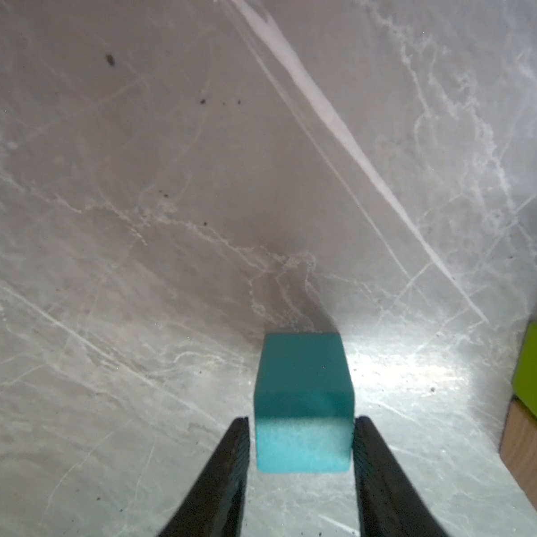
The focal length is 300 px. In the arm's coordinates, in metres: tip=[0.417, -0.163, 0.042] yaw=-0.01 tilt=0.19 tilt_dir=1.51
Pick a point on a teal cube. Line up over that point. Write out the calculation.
Teal cube: at (301, 403)
Spot straight below the gripper: (299, 437)
Offset right in the image: about 0.001 m
Offset up in the image: about 0.013 m
Image right, in the arm's axes = (cos(yaw), sin(yaw)) = (cos(-0.01), sin(-0.01)) = (1.000, -0.010)
Image up, in the arm's axes = (-sin(yaw), cos(yaw)) = (0.010, 1.000)
Move = offset right * image right + offset up * image up = 0.001 * (1.000, -0.010) + 0.013 * (0.010, 1.000) = (0.001, 0.013) m
Goal = tip + move = (0.417, -0.163) + (0.001, 0.013) = (0.418, -0.150) m
Length of the move = sqrt(0.001^2 + 0.013^2) = 0.013 m
Lined up to begin with (within 0.02 m)? 0.013 < 0.02, so yes
